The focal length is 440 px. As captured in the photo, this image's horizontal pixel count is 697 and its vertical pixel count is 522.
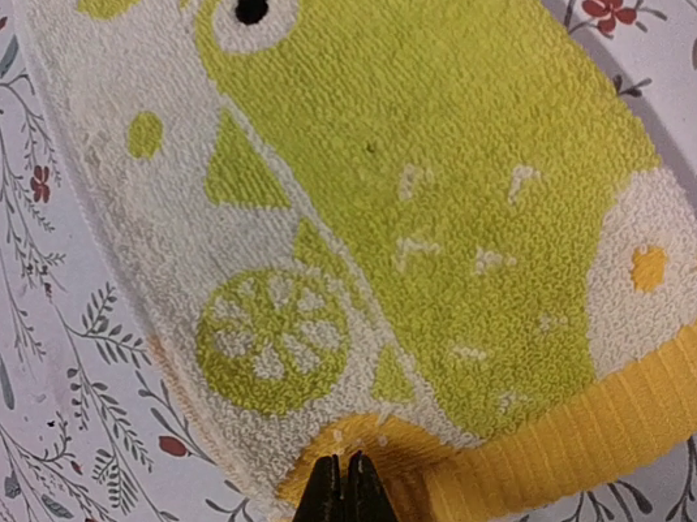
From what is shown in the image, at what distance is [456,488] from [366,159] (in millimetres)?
78

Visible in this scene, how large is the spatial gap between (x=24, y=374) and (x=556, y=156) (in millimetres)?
198

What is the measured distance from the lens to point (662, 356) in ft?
0.246

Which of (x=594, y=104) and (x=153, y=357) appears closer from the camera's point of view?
(x=594, y=104)

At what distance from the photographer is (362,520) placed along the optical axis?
6.8cm

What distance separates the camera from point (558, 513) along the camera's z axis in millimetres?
94

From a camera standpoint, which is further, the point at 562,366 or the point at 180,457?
the point at 180,457

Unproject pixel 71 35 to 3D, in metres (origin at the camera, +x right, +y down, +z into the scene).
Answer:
(-0.093, -0.075, 0.116)

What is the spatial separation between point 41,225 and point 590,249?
16.8 cm

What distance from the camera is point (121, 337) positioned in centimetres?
12.5

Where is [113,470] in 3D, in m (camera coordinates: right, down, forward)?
(-0.085, 0.077, 0.134)

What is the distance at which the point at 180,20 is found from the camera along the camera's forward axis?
103 mm

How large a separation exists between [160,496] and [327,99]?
0.136 m

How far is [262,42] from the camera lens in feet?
0.319

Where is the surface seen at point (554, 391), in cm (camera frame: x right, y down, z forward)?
(4.4, 2.8, 8.6)

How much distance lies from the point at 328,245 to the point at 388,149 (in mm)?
25

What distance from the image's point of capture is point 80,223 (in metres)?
0.126

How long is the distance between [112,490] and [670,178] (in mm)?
197

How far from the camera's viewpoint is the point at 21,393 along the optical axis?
0.147 metres

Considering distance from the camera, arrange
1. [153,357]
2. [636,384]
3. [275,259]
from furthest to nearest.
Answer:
[153,357] → [275,259] → [636,384]

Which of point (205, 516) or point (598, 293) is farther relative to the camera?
point (205, 516)

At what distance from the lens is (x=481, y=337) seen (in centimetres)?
9.0

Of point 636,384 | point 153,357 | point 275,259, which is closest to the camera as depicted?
point 636,384
